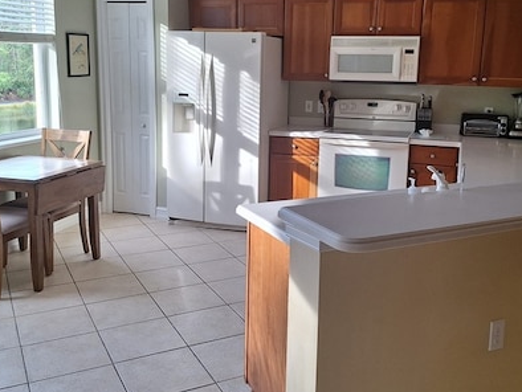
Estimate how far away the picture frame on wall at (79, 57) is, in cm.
487.5
